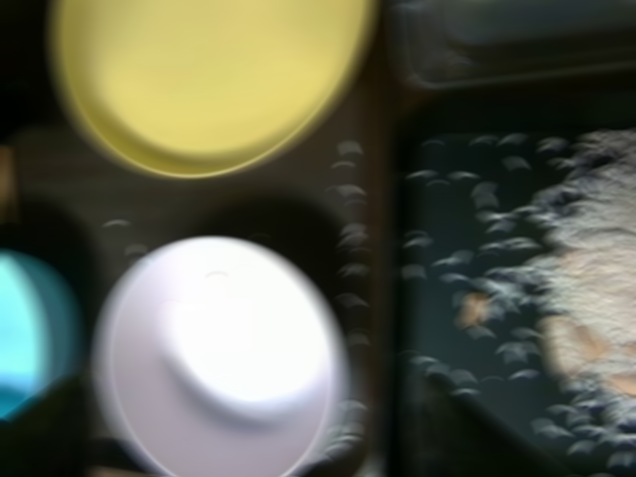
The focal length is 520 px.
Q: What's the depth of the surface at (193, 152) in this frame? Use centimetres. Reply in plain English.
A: It's 29 centimeters away.
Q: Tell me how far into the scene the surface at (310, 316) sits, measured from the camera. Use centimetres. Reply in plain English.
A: 27 centimeters, roughly.
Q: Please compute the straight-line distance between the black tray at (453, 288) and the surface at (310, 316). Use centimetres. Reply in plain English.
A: 7 centimeters or so.
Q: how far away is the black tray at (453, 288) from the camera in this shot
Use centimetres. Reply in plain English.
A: Close to 26 centimeters.
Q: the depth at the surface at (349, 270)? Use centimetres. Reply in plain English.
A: 27 centimeters or so.
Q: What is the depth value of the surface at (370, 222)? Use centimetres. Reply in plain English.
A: About 27 centimeters from the camera.
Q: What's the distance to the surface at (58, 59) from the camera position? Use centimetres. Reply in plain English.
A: That's 28 centimeters.
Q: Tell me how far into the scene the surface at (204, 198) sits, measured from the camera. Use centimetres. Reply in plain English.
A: About 29 centimeters from the camera.
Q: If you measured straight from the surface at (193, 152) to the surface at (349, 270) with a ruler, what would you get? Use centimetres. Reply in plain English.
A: Somewhere around 11 centimeters.
